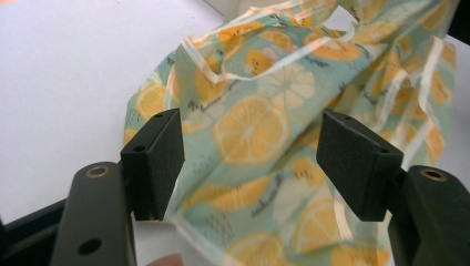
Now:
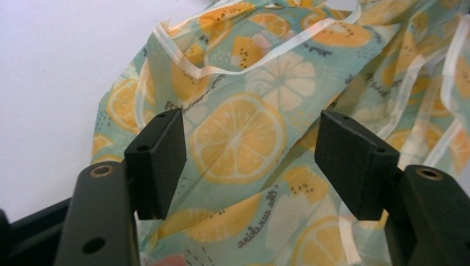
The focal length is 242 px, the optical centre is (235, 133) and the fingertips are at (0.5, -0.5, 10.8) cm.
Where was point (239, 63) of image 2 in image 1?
[251, 71]
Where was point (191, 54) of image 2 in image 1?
[211, 63]
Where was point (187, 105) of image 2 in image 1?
[206, 105]
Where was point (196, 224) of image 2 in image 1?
[218, 196]
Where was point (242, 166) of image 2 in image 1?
[254, 152]
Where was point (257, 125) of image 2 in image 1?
[267, 120]
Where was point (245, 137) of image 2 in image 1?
[257, 129]
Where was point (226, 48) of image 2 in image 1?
[240, 58]
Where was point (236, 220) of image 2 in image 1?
[250, 194]
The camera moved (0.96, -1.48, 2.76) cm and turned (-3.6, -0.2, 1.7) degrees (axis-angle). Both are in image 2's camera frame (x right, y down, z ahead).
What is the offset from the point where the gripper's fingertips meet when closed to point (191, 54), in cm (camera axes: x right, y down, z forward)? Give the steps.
In image 1: (211, 63)
Lens distortion: small
With the camera's turn undone = (211, 63) rotated by (3.6, 0.2, -1.7) degrees = (209, 47)
Shift in x = 209 − 191 = 18 px
Pixels from centre = 209 − 235 = -26 px
Depth = (focal length × move right − pixels from centre × move ahead) / shift = (242 × 0.96 − (-26) × 2.76) / 18 = (232.32 − (-71.76)) / 18 = 304.08 / 18 = 16.9 cm
Right of the camera = (x − centre x) × depth / focal length = (191 − 235) × 16.9 / 242 = -3.1 cm
Down from the camera = (y − centre y) × depth / focal length = (54 − 133) × 16.9 / 242 = -5.5 cm
Offset = (right, down, depth) − fingertips = (-3.1, -5.5, 16.9) − (0.5, -0.5, 10.8) = (-3.6, -5.0, 6.1) cm
Between the fingers? no
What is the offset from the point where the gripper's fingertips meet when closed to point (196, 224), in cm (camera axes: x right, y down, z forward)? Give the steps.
In image 1: (218, 196)
Lens distortion: small
With the camera's turn undone = (218, 196) rotated by (3.6, 0.2, -1.7) degrees = (221, 180)
Shift in y = 180 − 224 = -44 px
Pixels from centre = 180 − 133 = 47 px
Depth = (focal length × move down − pixels from centre × move ahead) / shift = (242 × (-1.48) − 47 × 2.76) / (-44) = (-358.16 − 129.72) / (-44) = -487.88 / (-44) = 11.1 cm
Right of the camera = (x − centre x) × depth / focal length = (196 − 235) × 11.1 / 242 = -1.8 cm
Down from the camera = (y − centre y) × depth / focal length = (224 − 133) × 11.1 / 242 = 4.2 cm
Offset = (right, down, depth) − fingertips = (-1.8, 4.2, 11.1) − (0.5, -0.5, 10.8) = (-2.3, 4.7, 0.3) cm
Between the fingers? no
